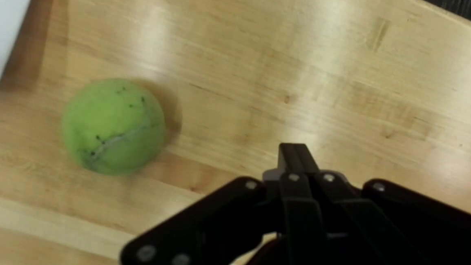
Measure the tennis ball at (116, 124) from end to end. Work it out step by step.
True size: about 6.6 cm
Endpoints: (75, 159), (152, 95)
Size in pixels = sqrt((152 - 75)^2 + (159 - 95)^2) = 100 px
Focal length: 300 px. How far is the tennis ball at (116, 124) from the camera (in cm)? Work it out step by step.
Distance from the camera = focal length * true size / size in pixels = 300 * 6.6 / 100 = 19.8 cm
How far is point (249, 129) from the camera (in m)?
0.25
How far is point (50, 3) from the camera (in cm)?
22.0
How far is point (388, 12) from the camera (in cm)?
23.8
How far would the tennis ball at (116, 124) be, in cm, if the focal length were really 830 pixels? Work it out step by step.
Distance from the camera = focal length * true size / size in pixels = 830 * 6.6 / 100 = 54.8 cm
